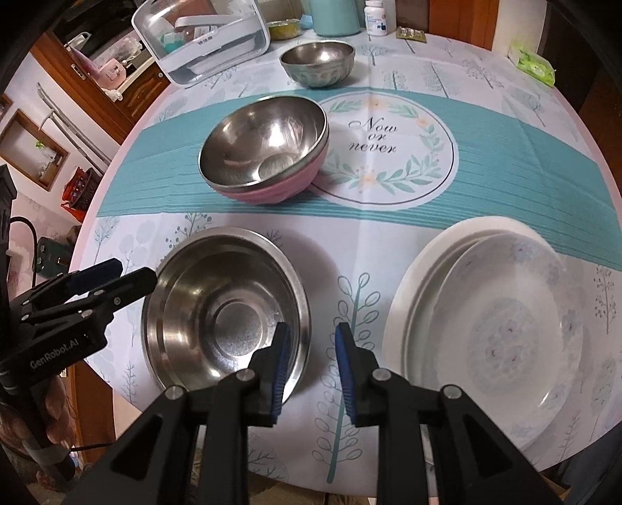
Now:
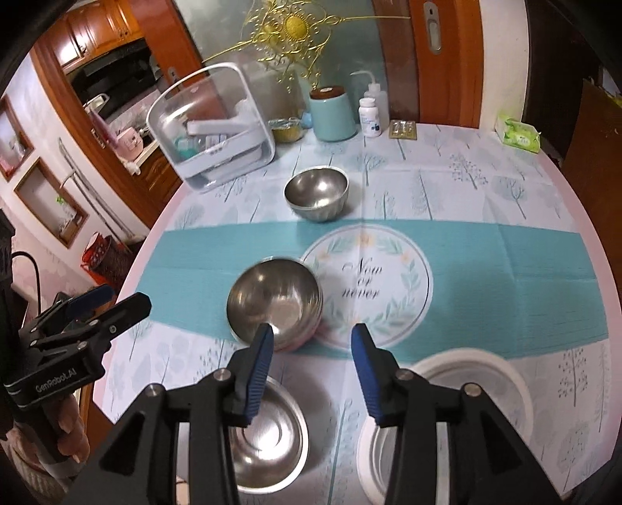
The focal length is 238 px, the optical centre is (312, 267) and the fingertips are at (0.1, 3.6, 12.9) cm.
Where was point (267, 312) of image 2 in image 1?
[254, 158]
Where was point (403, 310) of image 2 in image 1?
[427, 169]
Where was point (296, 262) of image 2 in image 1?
[294, 96]
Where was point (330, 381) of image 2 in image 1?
[338, 247]
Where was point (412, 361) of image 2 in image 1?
[445, 226]
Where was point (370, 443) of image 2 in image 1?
[403, 334]
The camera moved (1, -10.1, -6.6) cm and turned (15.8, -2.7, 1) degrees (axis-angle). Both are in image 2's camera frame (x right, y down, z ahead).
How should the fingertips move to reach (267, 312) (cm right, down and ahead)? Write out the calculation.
In image 1: (254, 158)
Lens distortion: too large to triangulate
Depth ≈ 30.8 cm
Right of the camera ≈ -6.0 cm
Down from the camera ≈ 6.0 cm
Offset = (right, down, depth) − fingertips = (-6.0, 6.0, 30.8) − (0.1, 3.6, 12.9) = (-6.1, 2.4, 17.9) cm
Would the fingertips close on that exact spot? no
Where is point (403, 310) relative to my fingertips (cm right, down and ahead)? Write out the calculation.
In image 1: (427, 169)
Lens distortion: too large to triangulate
Depth ≈ 29.4 cm
Right of the camera ≈ 12.0 cm
Down from the camera ≈ 5.7 cm
Offset = (right, down, depth) − fingertips = (12.0, 5.7, 29.4) − (0.1, 3.6, 12.9) = (11.9, 2.1, 16.5) cm
Would the fingertips close on that exact spot? no
